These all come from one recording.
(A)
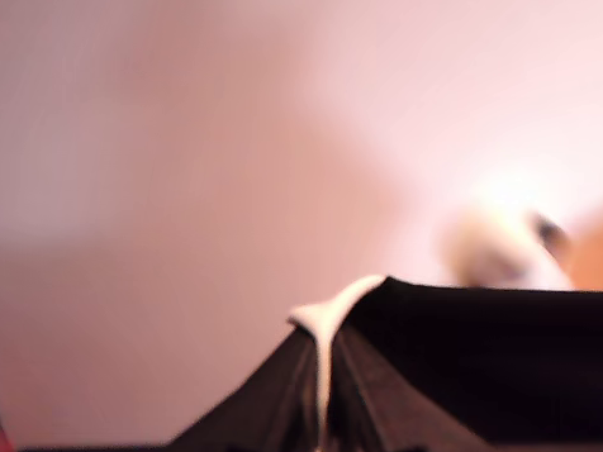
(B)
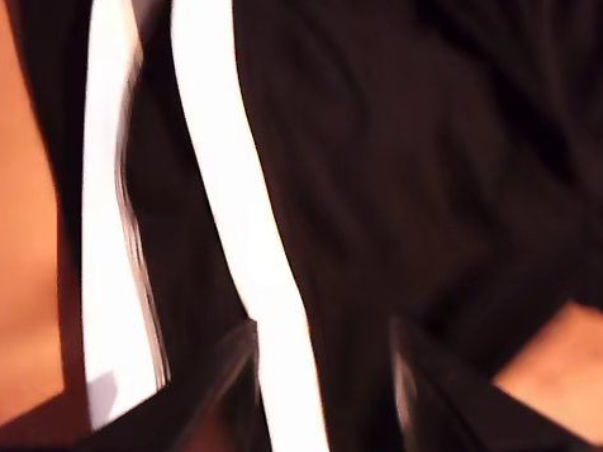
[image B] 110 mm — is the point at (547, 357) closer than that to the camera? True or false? false
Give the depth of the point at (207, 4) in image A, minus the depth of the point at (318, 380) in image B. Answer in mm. 217 mm
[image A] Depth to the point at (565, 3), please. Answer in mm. roughly 563 mm
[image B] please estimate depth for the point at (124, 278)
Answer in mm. roughly 230 mm
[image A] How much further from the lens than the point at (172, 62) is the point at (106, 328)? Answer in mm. roughly 102 mm
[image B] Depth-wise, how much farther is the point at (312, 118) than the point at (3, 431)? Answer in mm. roughly 66 mm
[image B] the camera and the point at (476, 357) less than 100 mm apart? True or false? false
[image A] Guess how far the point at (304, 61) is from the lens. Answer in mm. roughly 503 mm
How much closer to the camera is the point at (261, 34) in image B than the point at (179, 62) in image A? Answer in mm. 195 mm
